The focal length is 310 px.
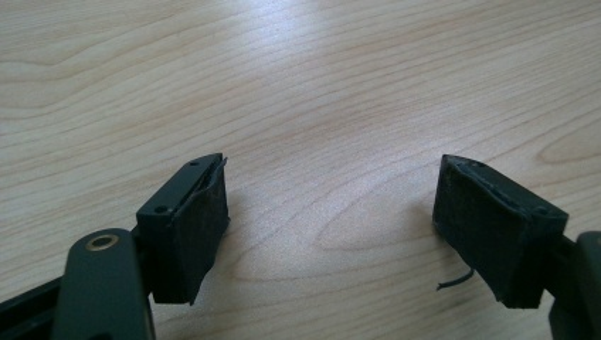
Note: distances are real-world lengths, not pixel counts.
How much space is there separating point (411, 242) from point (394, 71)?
0.076 meters

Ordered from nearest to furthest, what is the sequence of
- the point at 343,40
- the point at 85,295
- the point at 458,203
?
the point at 85,295 → the point at 458,203 → the point at 343,40

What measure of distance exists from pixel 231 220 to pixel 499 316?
0.291 feet

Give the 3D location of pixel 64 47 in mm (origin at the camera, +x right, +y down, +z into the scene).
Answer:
(-111, -58, 144)

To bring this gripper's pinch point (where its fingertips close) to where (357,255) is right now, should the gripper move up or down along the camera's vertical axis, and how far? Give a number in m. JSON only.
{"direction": "down", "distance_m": 0.020}

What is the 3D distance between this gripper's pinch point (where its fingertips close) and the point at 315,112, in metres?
0.034

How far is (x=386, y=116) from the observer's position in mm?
125

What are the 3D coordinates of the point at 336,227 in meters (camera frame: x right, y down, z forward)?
(0.012, 0.019, 0.104)

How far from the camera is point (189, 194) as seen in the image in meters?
0.071

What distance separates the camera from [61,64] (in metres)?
0.139

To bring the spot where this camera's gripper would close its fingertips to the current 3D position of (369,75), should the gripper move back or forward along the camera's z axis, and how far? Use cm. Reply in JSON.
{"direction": "forward", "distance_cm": 2.1}

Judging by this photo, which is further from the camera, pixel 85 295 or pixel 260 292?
pixel 260 292

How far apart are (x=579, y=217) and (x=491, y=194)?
0.065m

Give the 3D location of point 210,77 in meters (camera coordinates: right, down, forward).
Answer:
(-0.040, -0.041, 0.135)

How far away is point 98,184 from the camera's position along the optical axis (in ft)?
0.366

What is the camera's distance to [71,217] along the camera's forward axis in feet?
0.347

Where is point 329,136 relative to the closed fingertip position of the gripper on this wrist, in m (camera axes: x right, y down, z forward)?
(0.002, -0.021, 0.007)

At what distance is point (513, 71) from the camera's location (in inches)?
5.35

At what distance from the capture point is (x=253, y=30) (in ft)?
0.485

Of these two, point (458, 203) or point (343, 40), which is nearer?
point (458, 203)

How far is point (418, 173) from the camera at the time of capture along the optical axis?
113mm

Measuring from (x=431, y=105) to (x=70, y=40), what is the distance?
0.169m

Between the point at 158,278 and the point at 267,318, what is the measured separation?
39mm

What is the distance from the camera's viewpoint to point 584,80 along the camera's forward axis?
0.134 m

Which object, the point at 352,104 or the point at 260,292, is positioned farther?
the point at 352,104

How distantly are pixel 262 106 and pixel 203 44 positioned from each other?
0.047m

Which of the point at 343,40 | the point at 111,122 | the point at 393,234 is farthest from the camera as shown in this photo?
the point at 343,40
